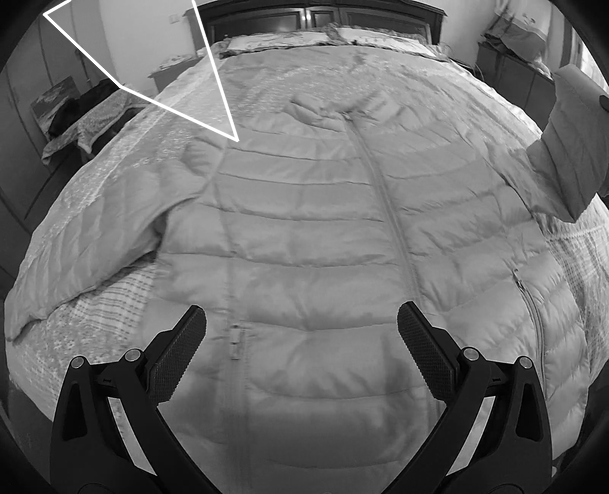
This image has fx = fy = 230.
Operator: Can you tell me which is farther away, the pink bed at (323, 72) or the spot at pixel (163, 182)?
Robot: the pink bed at (323, 72)
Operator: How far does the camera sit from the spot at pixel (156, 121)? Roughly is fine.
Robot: About 456 millimetres from the camera.
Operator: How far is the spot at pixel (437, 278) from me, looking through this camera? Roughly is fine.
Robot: Maybe 155 millimetres.
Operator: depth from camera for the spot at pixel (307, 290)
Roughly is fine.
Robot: I'd estimate 159 millimetres.
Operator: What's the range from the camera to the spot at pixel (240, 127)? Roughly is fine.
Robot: About 285 millimetres from the camera.
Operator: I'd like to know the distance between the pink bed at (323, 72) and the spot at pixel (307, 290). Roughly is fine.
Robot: About 666 millimetres, straight-line.
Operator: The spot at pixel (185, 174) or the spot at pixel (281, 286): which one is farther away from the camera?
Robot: The farther one is the spot at pixel (185, 174).
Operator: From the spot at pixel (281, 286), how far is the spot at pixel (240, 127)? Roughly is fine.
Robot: Roughly 237 millimetres.
